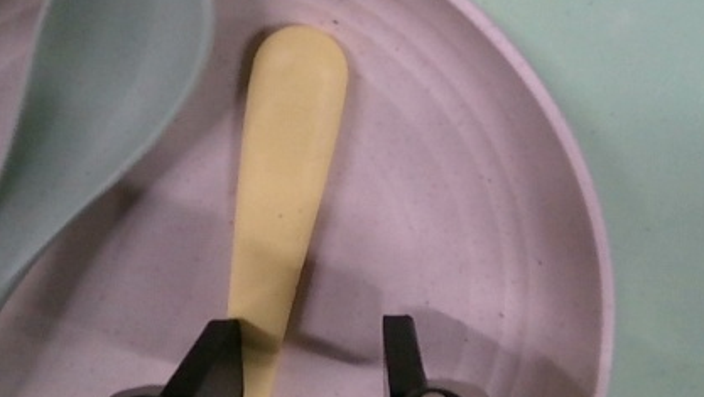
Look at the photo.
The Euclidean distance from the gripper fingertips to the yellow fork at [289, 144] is 55 millimeters.
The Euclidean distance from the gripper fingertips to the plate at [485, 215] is 56 millimeters.
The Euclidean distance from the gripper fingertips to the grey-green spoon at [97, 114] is 78 millimeters.
